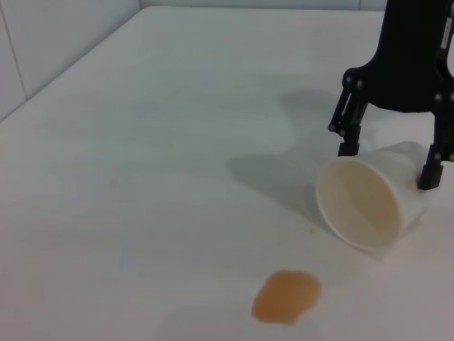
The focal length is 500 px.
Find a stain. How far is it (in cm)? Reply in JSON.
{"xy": [290, 293], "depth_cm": 36.0}
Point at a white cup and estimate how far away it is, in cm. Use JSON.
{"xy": [370, 201], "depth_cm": 38.0}
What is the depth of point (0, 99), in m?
0.611
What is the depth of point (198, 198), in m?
0.460
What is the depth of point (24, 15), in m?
0.638
